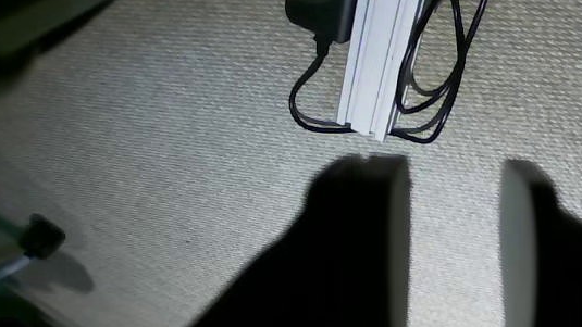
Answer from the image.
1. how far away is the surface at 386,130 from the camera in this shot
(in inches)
25.6 in
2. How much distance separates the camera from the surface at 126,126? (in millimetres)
945 mm
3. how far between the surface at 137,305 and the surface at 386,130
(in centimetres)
79.1 cm
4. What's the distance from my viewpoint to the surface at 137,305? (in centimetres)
125.8 cm
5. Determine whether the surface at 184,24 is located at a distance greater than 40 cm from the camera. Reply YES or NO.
YES
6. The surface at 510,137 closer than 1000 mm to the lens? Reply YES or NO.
YES
